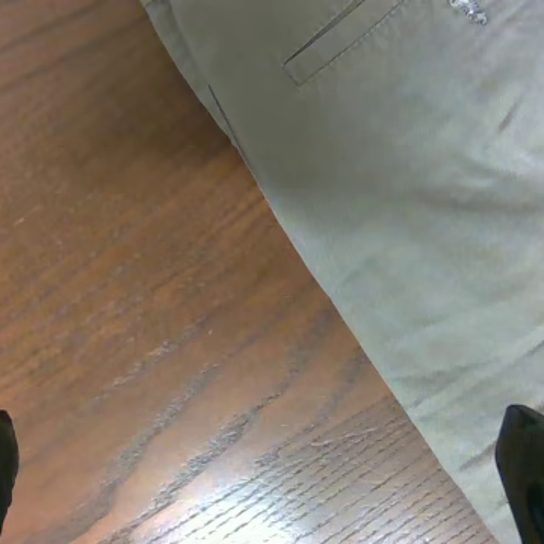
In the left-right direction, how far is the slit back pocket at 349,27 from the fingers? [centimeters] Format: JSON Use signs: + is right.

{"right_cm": 3.7}

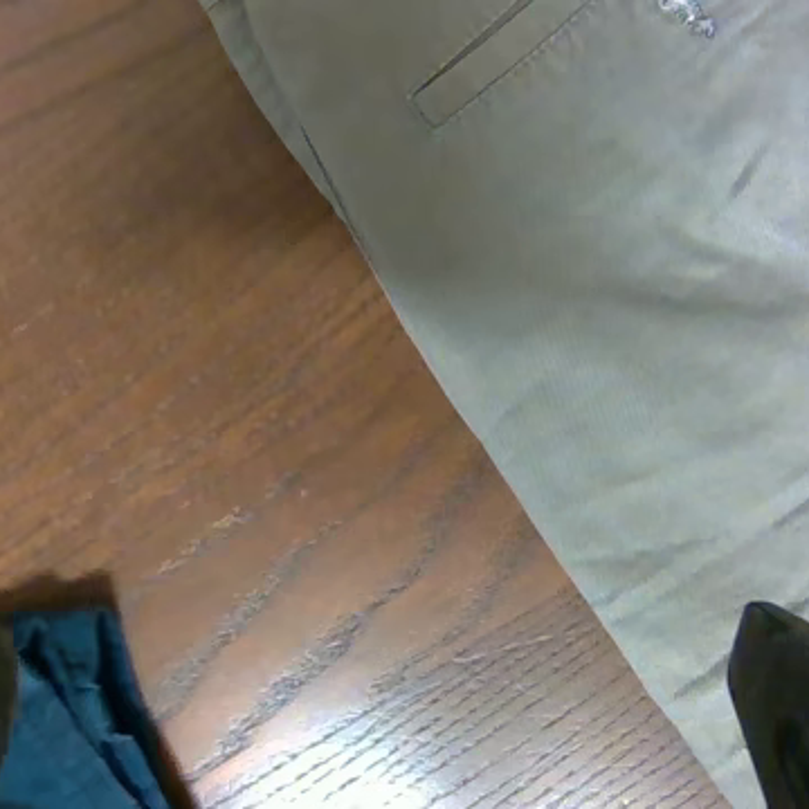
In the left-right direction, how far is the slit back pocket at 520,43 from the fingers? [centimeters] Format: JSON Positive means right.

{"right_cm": 3.9}

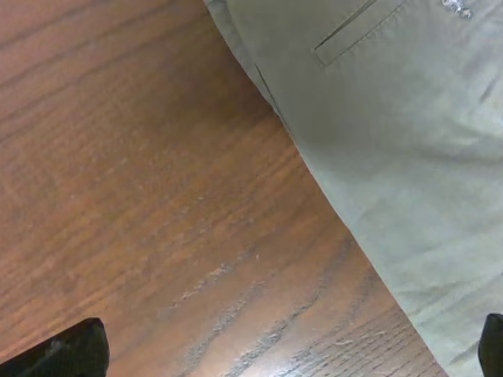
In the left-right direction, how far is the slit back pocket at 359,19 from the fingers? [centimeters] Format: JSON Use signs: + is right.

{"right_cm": 3.4}

